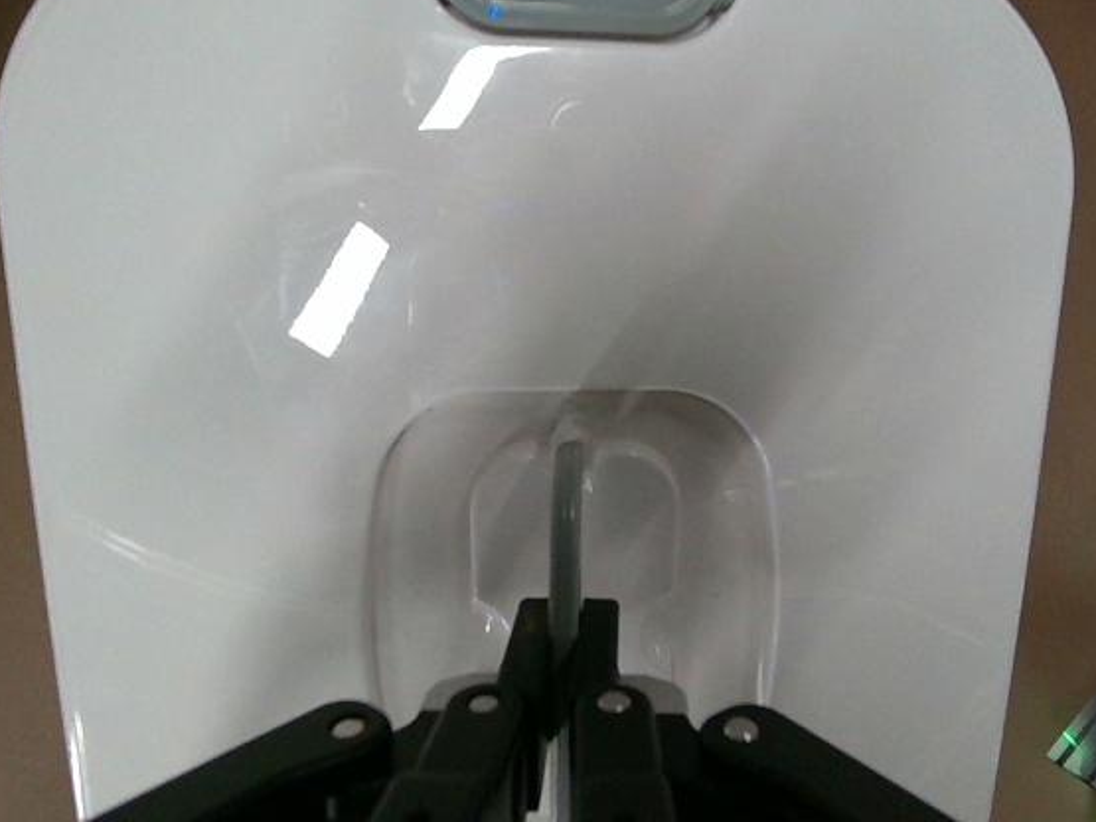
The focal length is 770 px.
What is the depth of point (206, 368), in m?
0.164
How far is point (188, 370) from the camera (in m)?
0.163
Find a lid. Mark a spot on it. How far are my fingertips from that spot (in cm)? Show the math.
Where the fingertips would meet: pixel (566, 645), depth: about 16.4 cm
Lid: pixel (530, 269), depth: about 16.9 cm
Ahead = object depth - fingertip depth = 16.9 - 16.4 = 0.5 cm
Right of the fingertips: about -0.8 cm
Down from the fingertips: about -8.1 cm
Total distance = sqrt(ahead^2 + right^2 + down^2) = sqrt(0.5^2 + (-0.8)^2 + (-8.1)^2) = 8.2 cm
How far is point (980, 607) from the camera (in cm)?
18.6
